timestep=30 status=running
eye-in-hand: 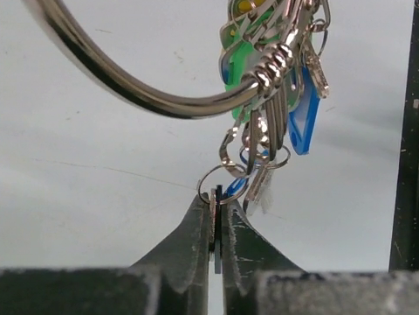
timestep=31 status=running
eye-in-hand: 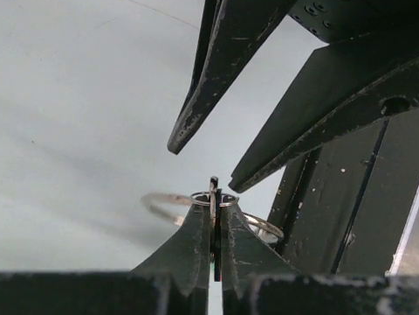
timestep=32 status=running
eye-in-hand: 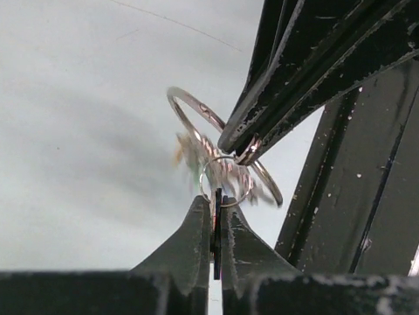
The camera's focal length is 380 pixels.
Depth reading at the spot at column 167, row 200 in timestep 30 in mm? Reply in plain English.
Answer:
360 mm from the camera.
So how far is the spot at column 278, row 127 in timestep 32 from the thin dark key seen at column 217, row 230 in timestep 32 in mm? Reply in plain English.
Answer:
About 47 mm apart.
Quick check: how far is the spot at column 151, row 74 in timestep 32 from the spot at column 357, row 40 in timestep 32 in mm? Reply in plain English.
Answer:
approx 293 mm
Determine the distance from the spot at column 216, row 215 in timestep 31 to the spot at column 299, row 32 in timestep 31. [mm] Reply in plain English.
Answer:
They're about 317 mm apart.
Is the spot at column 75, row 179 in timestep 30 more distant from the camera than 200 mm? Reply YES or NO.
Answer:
YES
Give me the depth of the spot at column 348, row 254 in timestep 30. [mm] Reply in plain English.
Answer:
About 327 mm from the camera.
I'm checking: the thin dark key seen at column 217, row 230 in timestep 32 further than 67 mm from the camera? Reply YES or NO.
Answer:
YES
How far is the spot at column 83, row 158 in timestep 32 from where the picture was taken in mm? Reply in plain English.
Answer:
Its depth is about 370 mm.
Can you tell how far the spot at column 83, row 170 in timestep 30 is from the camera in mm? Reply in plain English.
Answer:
Close to 382 mm.
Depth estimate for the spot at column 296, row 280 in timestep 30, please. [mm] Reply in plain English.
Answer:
Looks like 34 mm.
